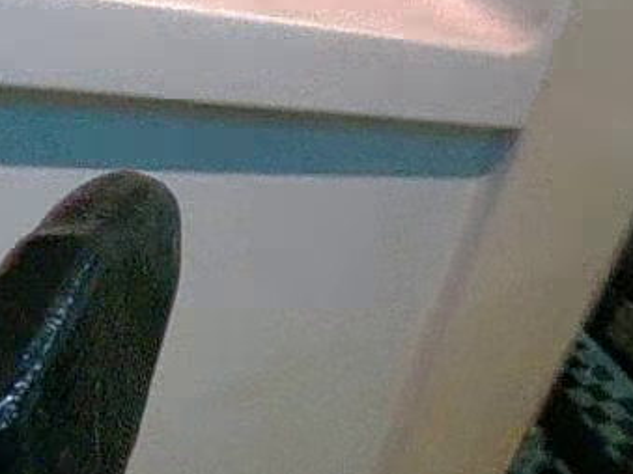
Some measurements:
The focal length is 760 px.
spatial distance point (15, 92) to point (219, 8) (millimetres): 79
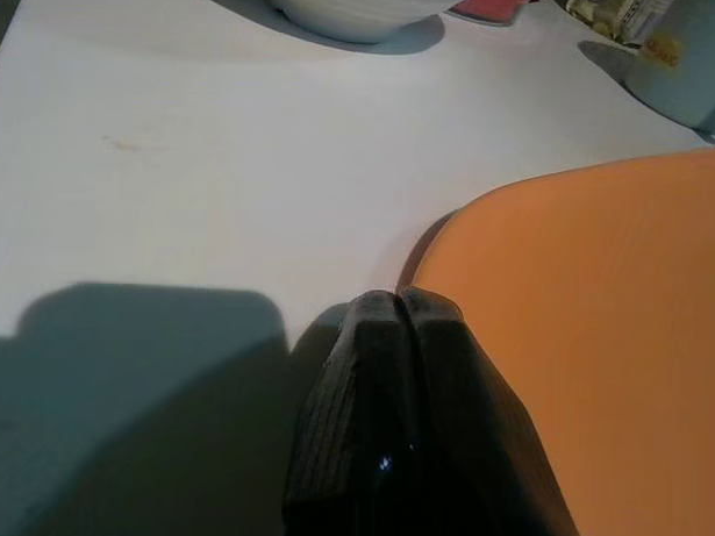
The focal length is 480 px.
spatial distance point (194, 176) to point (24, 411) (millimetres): 79
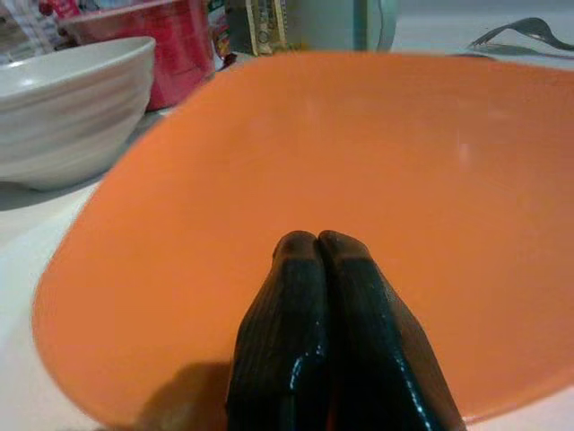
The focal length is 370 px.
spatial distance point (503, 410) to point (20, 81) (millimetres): 362
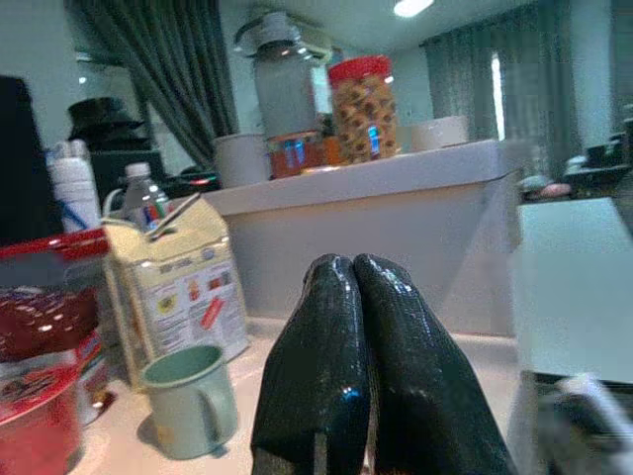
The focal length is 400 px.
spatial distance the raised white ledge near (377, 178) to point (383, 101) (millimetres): 173
